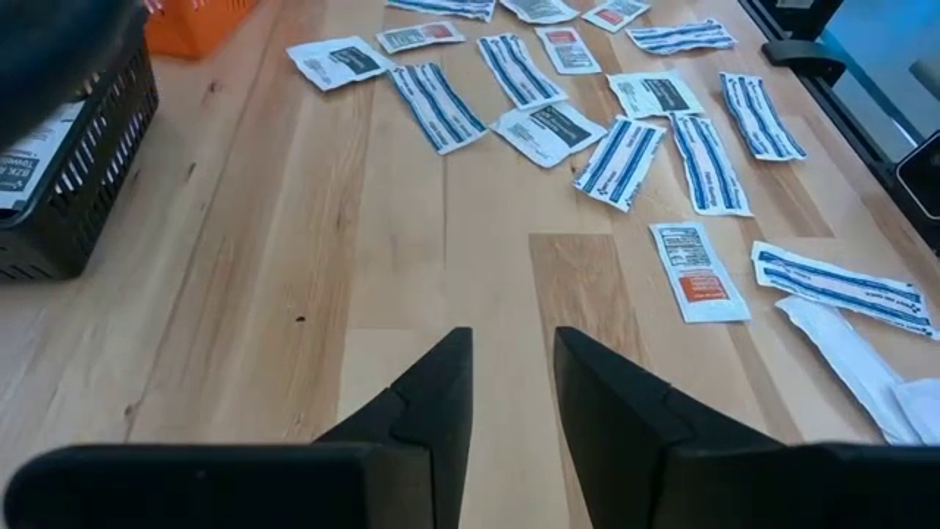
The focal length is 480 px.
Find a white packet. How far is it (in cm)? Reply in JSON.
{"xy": [707, 293], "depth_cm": 23.6}
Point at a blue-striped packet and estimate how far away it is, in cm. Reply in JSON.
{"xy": [771, 144], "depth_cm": 31.0}
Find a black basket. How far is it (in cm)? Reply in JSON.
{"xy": [50, 232], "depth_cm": 18.5}
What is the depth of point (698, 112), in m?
0.32
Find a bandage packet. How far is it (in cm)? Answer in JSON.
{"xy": [611, 177], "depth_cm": 27.9}
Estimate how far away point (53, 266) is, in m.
0.20
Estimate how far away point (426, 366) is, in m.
0.08
